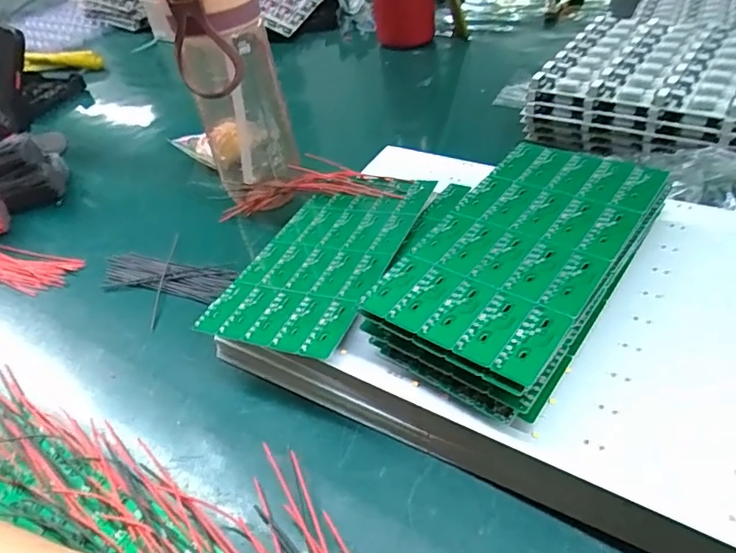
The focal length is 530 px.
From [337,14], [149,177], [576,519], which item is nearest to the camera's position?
[576,519]

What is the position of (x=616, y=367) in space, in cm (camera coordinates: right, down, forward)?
(13.1, 4.8, 28.0)

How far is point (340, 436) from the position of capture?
310 mm

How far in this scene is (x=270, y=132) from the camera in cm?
50.2

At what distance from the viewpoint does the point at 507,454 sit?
25.6 centimetres

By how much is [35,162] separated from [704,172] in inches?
24.24

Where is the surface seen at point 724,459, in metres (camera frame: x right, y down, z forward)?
(0.158, 0.081, 0.235)

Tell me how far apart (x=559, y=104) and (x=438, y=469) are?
352mm

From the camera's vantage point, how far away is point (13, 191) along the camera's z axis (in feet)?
1.76

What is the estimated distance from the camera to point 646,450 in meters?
0.24

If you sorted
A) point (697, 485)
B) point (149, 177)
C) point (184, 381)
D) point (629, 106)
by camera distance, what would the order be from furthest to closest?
point (149, 177) > point (629, 106) > point (184, 381) > point (697, 485)

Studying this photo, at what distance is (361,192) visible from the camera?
1.395 feet

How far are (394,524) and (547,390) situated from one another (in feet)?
0.33

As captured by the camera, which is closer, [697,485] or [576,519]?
[697,485]

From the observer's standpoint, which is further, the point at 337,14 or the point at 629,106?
the point at 337,14

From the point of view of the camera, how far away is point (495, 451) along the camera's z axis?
0.852 ft

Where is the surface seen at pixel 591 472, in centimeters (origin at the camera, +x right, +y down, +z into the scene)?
(10.0, 8.8, 23.7)

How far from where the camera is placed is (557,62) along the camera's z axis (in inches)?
19.85

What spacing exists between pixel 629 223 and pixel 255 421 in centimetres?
24.7

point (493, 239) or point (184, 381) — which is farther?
point (184, 381)

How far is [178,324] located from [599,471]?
0.981 feet

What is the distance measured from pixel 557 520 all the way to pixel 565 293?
0.11 meters

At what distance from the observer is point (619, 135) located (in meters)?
0.47
